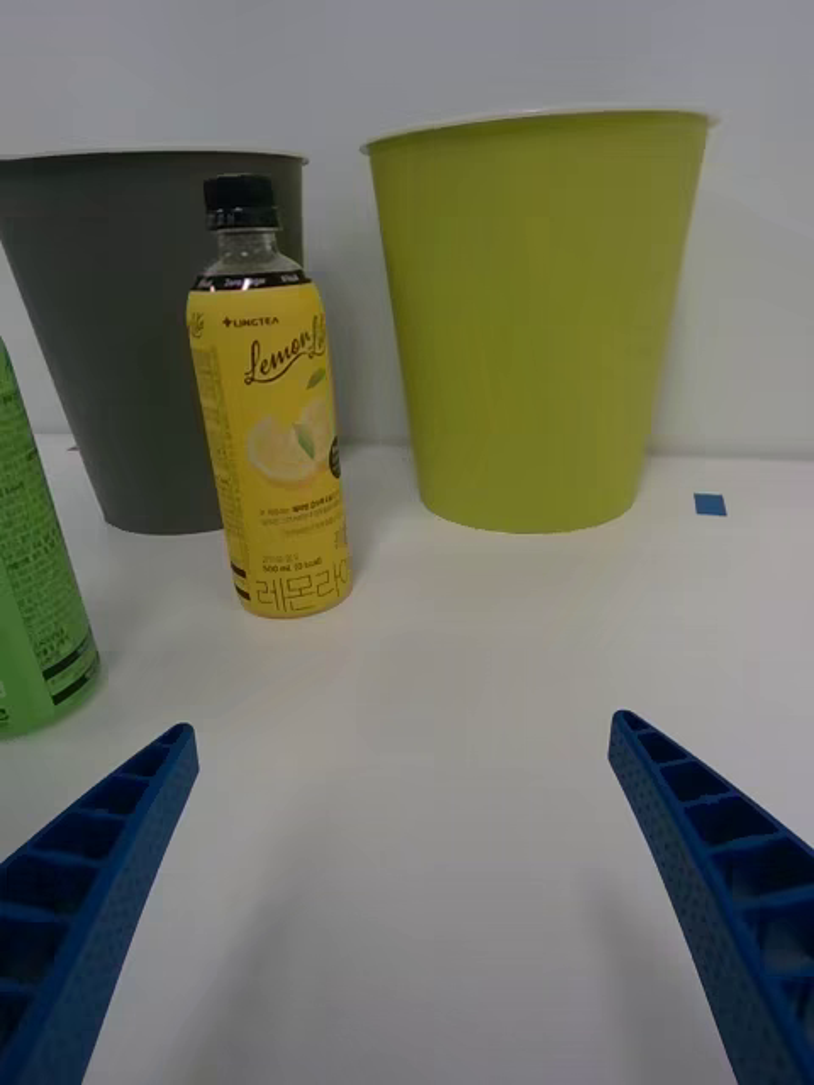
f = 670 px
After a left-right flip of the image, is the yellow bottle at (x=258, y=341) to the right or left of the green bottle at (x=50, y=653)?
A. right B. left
B. left
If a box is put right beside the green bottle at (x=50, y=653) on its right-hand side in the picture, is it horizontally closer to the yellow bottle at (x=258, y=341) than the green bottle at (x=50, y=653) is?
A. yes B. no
A. yes
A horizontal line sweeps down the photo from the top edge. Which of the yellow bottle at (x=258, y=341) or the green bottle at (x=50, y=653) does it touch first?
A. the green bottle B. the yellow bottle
B. the yellow bottle
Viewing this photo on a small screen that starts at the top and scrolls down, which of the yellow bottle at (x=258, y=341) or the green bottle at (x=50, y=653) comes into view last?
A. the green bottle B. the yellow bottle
A. the green bottle
